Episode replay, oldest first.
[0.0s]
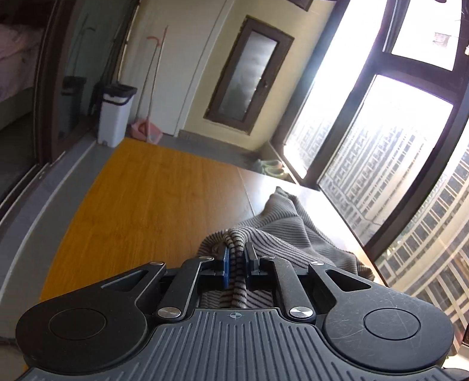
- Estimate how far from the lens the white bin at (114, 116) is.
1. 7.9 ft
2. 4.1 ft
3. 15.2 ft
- 2. 4.1 ft
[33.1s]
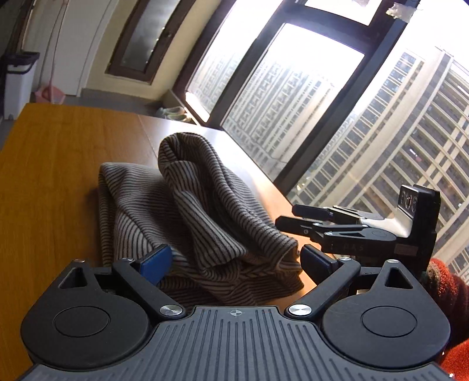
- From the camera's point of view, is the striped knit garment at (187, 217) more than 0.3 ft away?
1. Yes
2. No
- 1. Yes
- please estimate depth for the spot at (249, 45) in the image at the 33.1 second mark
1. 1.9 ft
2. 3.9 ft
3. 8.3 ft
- 2. 3.9 ft
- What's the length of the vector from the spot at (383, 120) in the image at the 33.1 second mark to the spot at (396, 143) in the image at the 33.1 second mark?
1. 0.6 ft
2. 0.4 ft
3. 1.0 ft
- 2. 0.4 ft
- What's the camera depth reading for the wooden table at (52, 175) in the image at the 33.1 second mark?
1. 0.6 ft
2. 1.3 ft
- 1. 0.6 ft
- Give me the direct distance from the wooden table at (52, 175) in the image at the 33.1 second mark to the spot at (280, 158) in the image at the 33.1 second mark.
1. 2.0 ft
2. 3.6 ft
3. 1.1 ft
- 2. 3.6 ft
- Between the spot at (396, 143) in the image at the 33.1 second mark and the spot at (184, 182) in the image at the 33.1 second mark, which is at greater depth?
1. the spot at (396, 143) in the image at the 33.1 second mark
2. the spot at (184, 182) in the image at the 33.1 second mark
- 1. the spot at (396, 143) in the image at the 33.1 second mark
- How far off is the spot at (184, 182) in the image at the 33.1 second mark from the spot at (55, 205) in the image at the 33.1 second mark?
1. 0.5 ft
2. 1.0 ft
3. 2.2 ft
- 1. 0.5 ft
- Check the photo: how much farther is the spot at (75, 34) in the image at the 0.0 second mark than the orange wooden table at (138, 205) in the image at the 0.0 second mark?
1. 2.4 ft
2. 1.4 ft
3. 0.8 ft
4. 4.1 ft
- 1. 2.4 ft
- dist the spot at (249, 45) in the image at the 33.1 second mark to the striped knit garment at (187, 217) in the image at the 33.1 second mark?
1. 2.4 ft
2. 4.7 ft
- 2. 4.7 ft
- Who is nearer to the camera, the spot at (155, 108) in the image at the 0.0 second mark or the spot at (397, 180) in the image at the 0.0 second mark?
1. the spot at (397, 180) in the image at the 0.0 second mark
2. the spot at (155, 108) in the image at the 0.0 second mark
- 1. the spot at (397, 180) in the image at the 0.0 second mark
